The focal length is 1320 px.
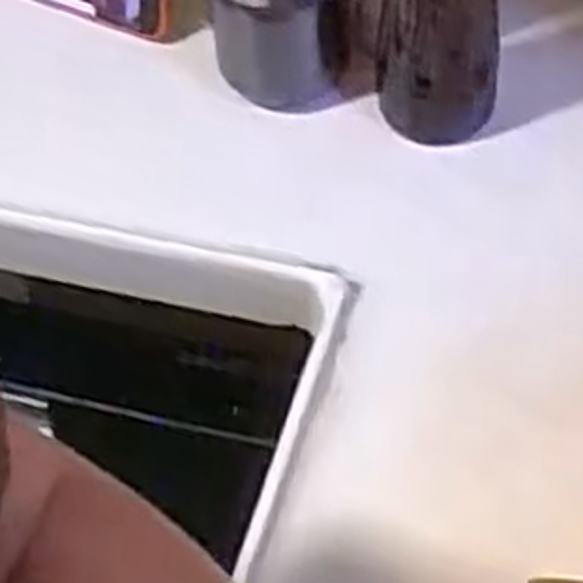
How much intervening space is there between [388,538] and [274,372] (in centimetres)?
25.2

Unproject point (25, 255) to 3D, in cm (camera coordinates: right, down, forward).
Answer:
(-14.8, -2.0, 73.6)

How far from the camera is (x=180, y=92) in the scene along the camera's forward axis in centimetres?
78.4

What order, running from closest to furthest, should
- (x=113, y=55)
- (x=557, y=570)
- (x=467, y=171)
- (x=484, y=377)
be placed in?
(x=557, y=570), (x=484, y=377), (x=467, y=171), (x=113, y=55)

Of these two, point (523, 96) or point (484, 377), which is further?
point (523, 96)

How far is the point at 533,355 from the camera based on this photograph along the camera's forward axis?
2.150ft

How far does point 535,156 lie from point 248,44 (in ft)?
0.562

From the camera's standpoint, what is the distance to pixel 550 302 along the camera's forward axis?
2.211 ft

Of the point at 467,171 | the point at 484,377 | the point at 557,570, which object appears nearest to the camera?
the point at 557,570

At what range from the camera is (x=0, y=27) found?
838mm

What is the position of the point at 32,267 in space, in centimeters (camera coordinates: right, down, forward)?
(-14.5, -1.4, 74.4)

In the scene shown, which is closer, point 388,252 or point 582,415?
point 582,415

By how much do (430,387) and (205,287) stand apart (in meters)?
0.138

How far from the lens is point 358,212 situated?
0.719 m

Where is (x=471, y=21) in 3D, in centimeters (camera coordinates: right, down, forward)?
(9.2, -13.9, 67.8)

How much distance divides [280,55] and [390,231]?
0.118 m

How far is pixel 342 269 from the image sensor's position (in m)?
0.690

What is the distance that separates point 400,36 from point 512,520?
0.267m

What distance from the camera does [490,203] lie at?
0.720m

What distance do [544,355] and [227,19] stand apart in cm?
25.4

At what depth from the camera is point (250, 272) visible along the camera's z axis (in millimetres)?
690

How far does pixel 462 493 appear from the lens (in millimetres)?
611

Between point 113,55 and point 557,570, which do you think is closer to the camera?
point 557,570
